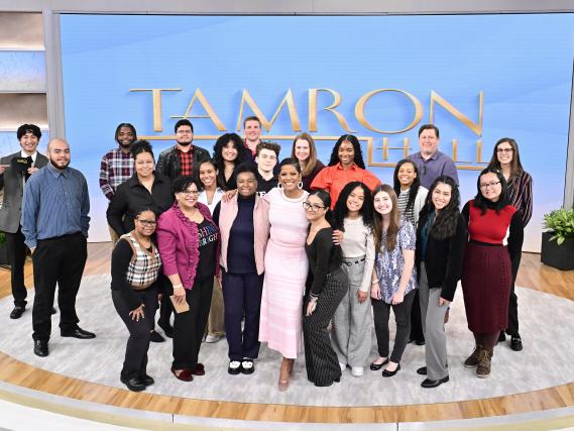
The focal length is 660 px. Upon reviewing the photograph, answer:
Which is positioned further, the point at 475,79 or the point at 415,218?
the point at 475,79

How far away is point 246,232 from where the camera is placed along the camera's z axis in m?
4.10

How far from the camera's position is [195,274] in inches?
157

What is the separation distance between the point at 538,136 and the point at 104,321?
17.8 feet

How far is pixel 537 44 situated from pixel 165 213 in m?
5.59

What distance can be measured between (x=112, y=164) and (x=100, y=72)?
3276mm

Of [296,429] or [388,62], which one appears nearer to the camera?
[296,429]

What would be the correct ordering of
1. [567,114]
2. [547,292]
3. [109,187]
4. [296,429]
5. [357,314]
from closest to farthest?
[296,429] → [357,314] → [109,187] → [547,292] → [567,114]

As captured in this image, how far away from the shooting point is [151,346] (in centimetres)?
478

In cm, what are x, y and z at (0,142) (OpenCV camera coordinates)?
(-359, -91, 817)

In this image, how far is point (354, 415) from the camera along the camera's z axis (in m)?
3.73

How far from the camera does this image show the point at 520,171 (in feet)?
15.9

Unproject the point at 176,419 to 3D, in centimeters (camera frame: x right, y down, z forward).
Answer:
(-61, 112, 360)

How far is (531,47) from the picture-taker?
7.70 metres

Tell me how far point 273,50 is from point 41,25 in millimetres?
2989

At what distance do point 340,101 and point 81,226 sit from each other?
4190 mm

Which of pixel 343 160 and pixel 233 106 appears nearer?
pixel 343 160

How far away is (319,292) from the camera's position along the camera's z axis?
13.1 feet

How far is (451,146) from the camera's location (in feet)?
26.1

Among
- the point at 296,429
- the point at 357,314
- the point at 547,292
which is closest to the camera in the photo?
the point at 296,429

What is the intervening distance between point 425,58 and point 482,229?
427 centimetres

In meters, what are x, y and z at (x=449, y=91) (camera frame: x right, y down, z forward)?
(1.94, -1.49, 7.91)

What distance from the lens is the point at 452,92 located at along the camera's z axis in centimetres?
791
